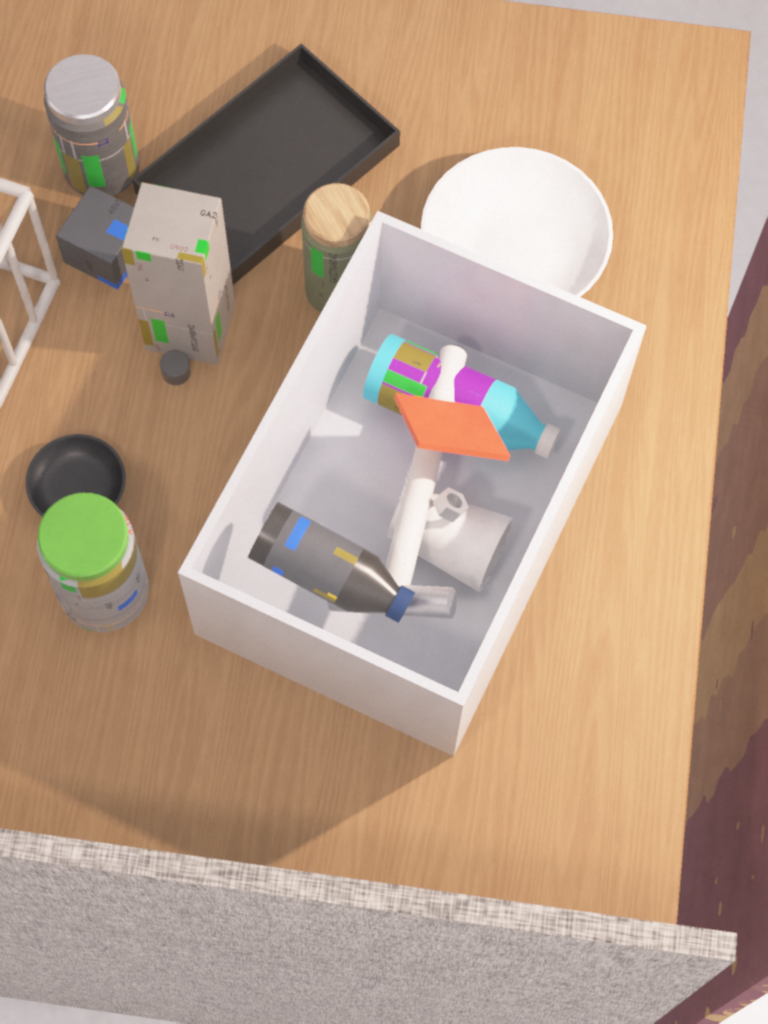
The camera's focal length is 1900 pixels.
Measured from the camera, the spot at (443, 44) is 1.96 m away.
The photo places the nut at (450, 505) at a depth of 1.68 m.
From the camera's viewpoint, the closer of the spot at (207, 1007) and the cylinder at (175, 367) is the cylinder at (175, 367).
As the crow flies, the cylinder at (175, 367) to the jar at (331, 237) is 0.21 m.
